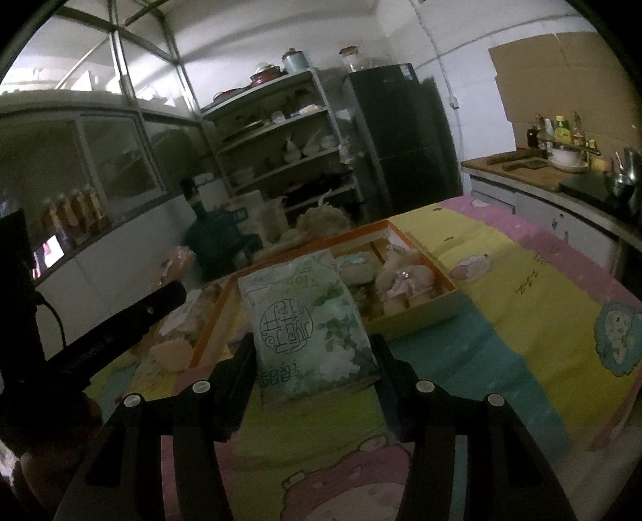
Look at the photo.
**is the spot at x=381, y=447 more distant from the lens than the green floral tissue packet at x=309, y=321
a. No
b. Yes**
b

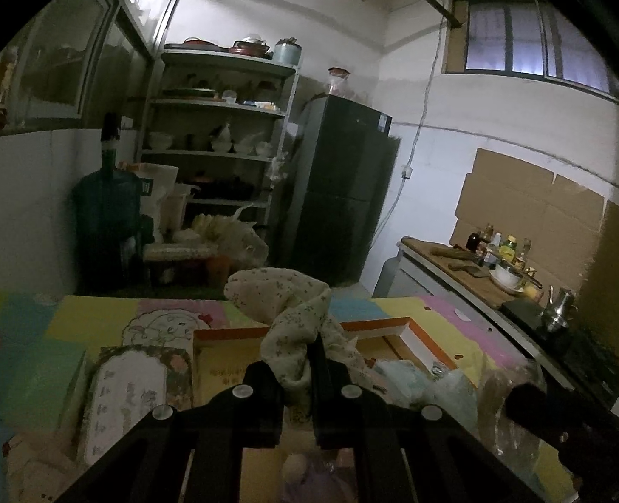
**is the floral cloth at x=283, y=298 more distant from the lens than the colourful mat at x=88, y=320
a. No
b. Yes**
a

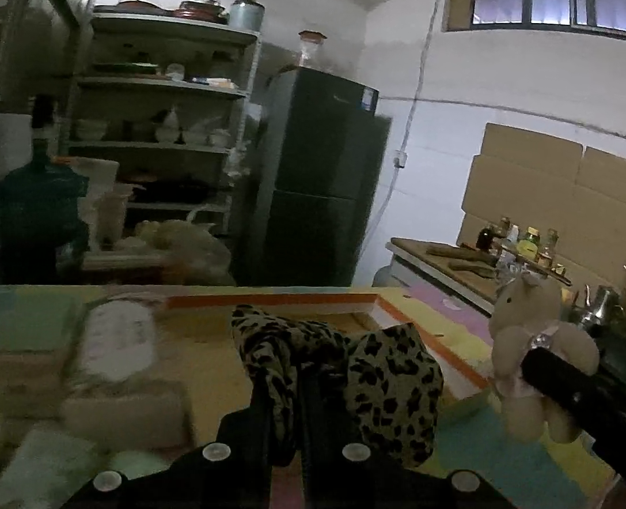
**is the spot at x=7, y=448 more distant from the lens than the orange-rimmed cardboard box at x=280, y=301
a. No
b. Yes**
a

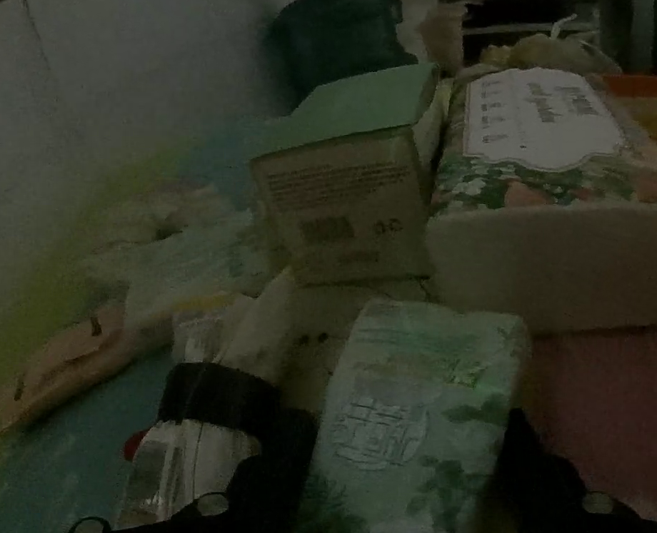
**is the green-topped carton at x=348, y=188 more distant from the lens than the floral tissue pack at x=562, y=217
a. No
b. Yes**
b

